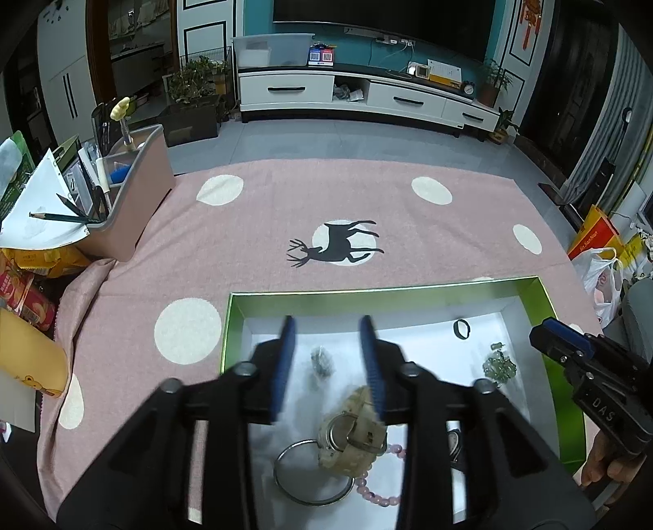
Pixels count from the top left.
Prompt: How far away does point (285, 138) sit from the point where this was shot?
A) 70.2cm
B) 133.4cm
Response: B)

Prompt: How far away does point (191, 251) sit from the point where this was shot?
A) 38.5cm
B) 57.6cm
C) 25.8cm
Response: C)

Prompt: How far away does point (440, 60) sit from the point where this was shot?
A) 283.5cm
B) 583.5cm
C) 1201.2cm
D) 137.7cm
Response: D)

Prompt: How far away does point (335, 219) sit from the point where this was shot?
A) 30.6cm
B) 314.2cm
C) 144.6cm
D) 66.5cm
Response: A)

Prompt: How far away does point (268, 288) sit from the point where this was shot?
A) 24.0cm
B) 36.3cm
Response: A)

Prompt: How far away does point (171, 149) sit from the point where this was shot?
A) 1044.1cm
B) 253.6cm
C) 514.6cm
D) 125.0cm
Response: D)

